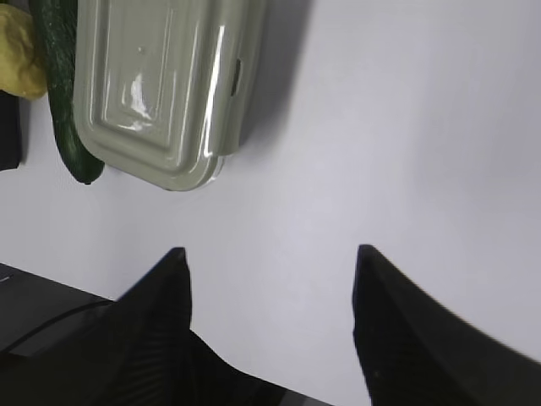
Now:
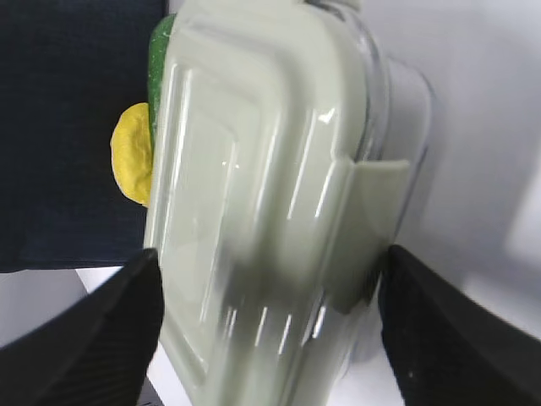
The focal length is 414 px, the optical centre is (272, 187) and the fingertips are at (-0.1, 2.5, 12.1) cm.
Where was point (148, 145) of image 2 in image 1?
[23, 38]
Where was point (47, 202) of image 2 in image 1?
out of view
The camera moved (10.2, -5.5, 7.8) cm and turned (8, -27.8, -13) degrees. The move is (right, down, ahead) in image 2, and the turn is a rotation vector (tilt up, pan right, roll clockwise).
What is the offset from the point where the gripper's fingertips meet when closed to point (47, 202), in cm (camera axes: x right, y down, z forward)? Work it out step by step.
Match in image 1: out of view, so can't triangulate
Depth by eye ≈ 27.4 cm
Right of the camera ≈ -14.7 cm
Down from the camera ≈ 1.0 cm
Offset = (right, down, depth) - fingertips = (-14.7, 1.0, 27.4) - (-0.1, 2.5, 12.1) = (-14.6, -1.5, 15.3) cm
Would closing now pinch that exact spot? no
